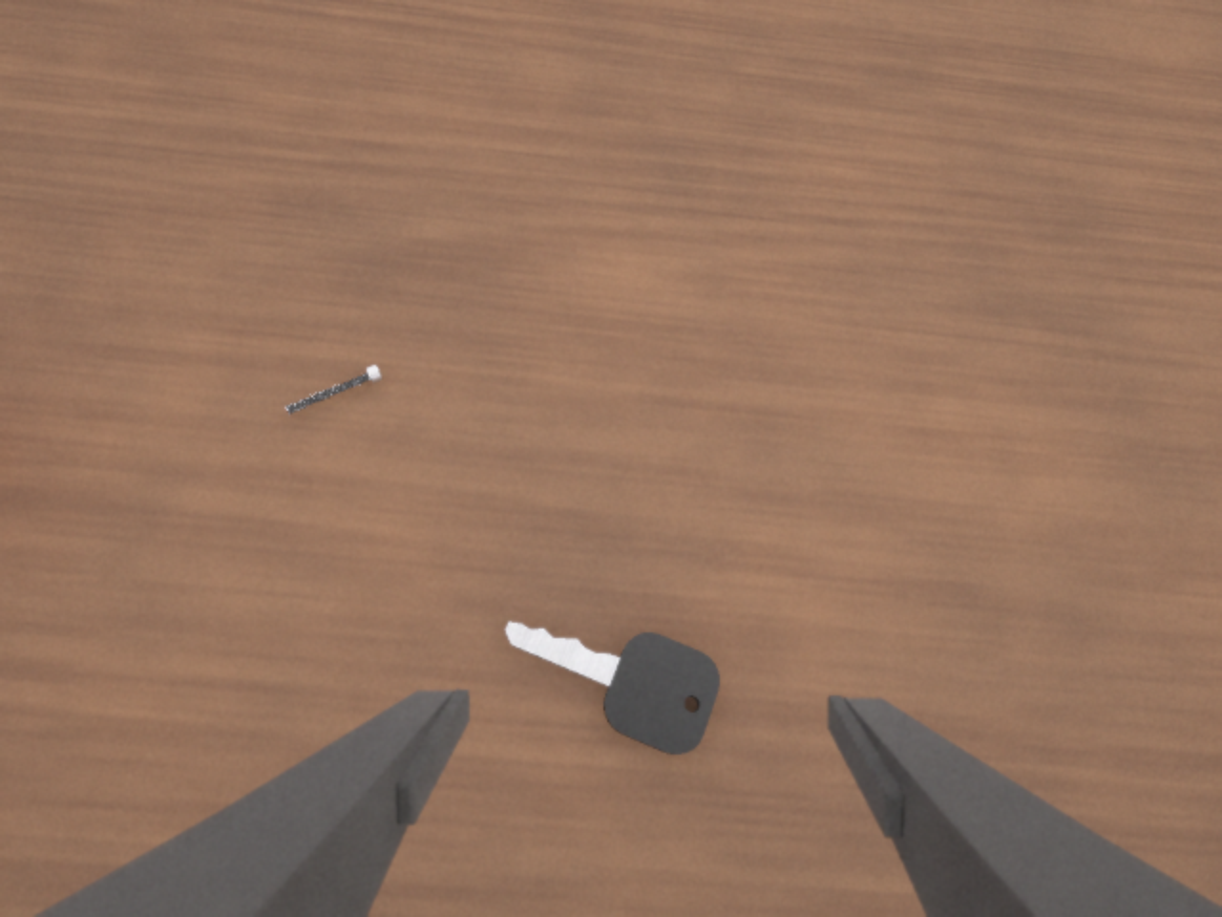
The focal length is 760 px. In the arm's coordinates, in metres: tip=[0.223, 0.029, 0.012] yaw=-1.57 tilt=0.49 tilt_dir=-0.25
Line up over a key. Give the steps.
Key: at (638, 684)
Going straight down, the gripper lands at: (614, 723)
Offset right in the image ≈ 0.006 m
Offset up in the image ≈ 0.010 m
Image right, in the arm's axes = (cos(yaw), sin(yaw)) = (cos(-1.57), sin(-1.57)) = (0.001, -1.000)
Image up, in the arm's axes = (-sin(yaw), cos(yaw)) = (1.000, 0.001)
Move = offset right * image right + offset up * image up = 0.006 * (0.001, -1.000) + 0.010 * (1.000, 0.001) = (0.010, -0.006) m
New position = tip + move = (0.223, 0.029) + (0.010, -0.006) = (0.233, 0.023) m
Distance to move = sqrt(0.010^2 + (-0.006)^2) = 0.012 m
Lined up before moving (within 0.02 m)? 0.012 < 0.02, so yes
